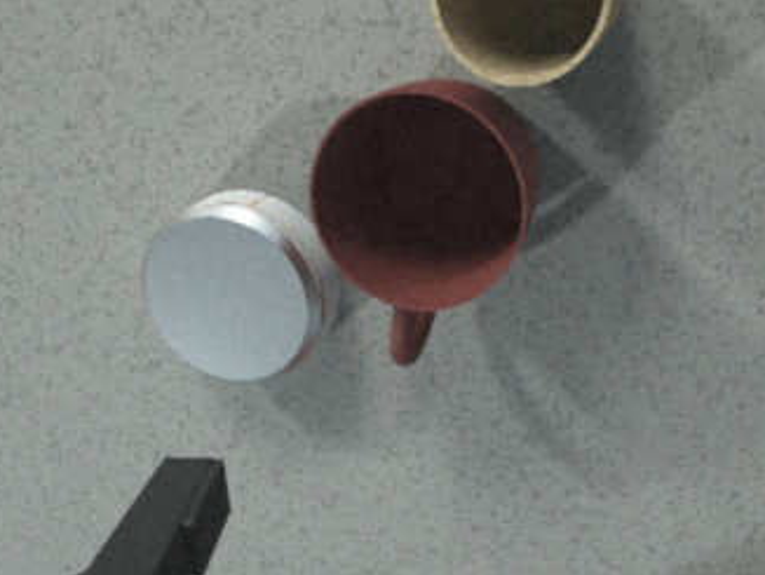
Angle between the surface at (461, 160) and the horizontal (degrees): 0
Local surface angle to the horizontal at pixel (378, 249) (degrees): 86
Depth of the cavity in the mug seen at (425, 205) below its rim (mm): 66
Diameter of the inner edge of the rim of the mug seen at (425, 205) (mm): 78
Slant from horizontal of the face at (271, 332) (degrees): 0
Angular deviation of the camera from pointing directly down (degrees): 26
